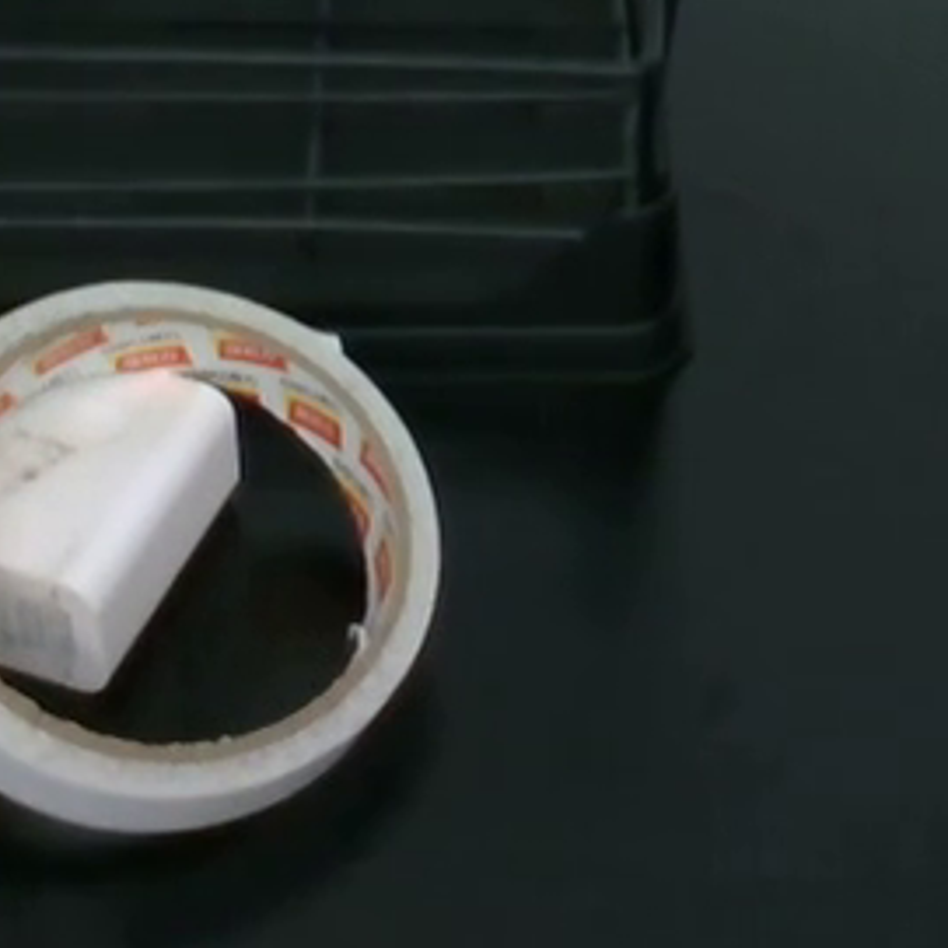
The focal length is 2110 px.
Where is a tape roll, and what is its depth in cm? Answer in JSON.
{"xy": [61, 771], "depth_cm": 34.8}
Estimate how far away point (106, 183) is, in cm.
48.4
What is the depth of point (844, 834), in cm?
37.7
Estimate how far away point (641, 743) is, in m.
0.388
